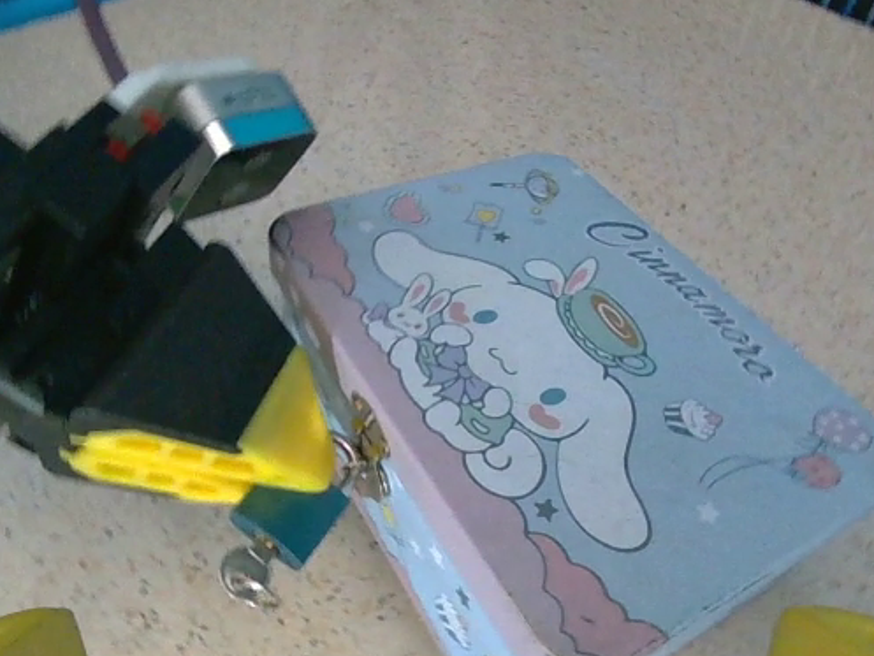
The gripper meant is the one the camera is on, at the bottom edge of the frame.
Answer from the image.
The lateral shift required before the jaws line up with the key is 45 mm to the left.
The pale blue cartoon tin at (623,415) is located 123 mm from the end effector's fingertips.
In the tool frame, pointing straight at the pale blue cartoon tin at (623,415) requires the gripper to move down.
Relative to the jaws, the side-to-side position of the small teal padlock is 36 mm to the left.
